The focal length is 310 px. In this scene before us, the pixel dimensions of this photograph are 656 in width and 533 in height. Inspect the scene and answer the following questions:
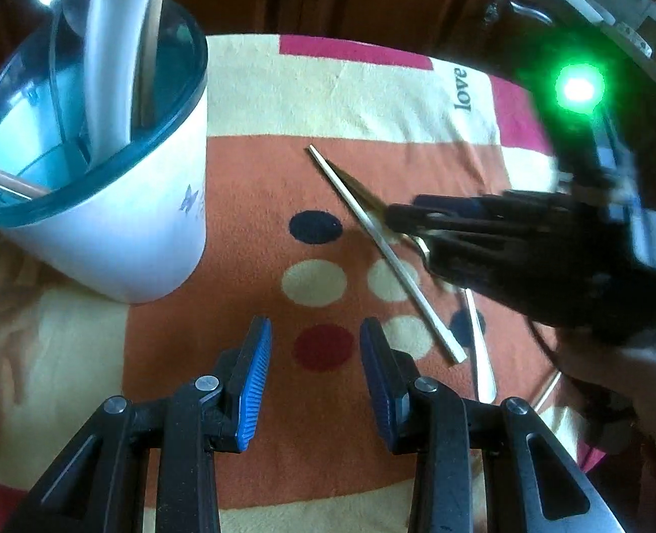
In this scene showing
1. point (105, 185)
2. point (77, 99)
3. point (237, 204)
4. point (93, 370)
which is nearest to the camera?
point (105, 185)

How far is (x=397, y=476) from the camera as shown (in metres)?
0.15

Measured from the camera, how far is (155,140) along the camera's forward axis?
0.08m

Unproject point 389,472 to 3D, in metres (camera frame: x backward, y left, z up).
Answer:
(-0.149, -0.036, -0.119)

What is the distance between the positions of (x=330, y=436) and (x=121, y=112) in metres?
0.17

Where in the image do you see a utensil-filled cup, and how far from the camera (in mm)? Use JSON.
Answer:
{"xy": [126, 214], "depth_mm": 89}

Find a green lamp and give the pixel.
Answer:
[578, 87]

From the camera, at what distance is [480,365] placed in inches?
7.36

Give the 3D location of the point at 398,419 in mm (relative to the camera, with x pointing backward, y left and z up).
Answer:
(-73, -19, -40)

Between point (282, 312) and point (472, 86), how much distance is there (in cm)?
31.1

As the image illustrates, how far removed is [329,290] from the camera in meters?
0.19

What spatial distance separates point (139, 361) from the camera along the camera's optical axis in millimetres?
149

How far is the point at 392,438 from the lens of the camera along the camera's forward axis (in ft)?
0.23

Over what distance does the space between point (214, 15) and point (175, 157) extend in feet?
2.00

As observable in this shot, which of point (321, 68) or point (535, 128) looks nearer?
point (321, 68)

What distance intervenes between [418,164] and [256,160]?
141 millimetres

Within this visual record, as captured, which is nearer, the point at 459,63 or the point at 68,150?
the point at 68,150

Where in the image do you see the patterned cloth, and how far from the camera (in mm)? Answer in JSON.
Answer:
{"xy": [238, 234], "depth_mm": 197}

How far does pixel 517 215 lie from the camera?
0.519 feet

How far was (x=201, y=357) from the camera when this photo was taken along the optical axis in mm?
159
